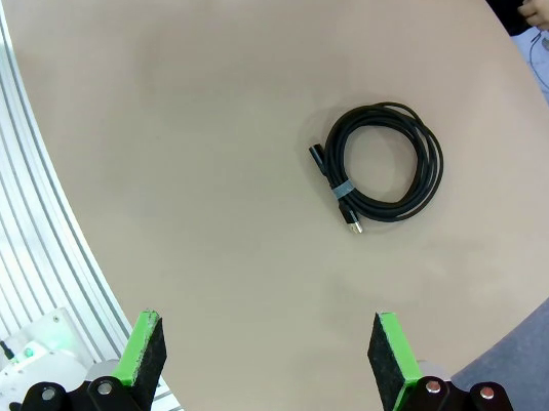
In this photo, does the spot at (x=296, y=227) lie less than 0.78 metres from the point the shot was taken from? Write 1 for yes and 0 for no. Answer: 1
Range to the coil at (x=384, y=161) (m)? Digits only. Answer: 0.386
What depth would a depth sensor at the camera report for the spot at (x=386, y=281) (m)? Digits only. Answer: 0.379
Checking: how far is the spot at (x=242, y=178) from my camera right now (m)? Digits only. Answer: 0.378
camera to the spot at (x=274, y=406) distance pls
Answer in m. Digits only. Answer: 0.365
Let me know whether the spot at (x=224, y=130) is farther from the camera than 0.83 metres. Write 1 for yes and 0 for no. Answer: 0
